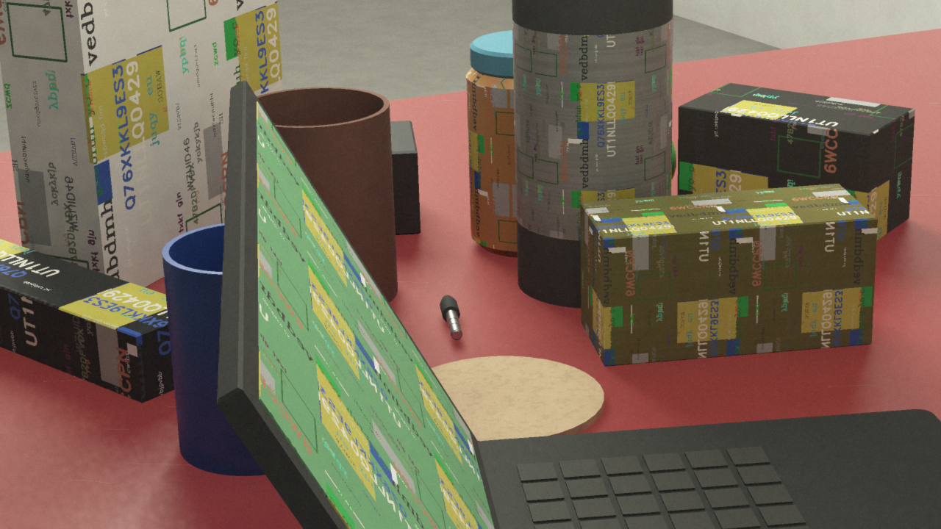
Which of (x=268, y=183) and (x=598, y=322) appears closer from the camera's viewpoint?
(x=268, y=183)

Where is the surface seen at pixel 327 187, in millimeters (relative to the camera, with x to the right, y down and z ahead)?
(-77, -41, 1012)

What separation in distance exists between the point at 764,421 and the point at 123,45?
420mm

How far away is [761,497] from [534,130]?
0.297 metres

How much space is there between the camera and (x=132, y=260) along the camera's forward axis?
1.078m

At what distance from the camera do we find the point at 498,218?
111.3 centimetres

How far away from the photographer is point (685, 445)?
84.9cm

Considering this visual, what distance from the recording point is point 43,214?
1.062 meters

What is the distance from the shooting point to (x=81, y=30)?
1009 mm

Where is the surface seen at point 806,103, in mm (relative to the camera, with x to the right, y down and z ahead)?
(208, -99, 1160)

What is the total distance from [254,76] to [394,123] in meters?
0.098

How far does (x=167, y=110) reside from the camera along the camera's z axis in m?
1.090

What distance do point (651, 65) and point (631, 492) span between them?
288 mm

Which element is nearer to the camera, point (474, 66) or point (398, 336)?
point (398, 336)

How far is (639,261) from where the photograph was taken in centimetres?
94.8

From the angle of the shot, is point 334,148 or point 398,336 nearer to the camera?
point 398,336

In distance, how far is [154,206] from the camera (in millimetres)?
1090
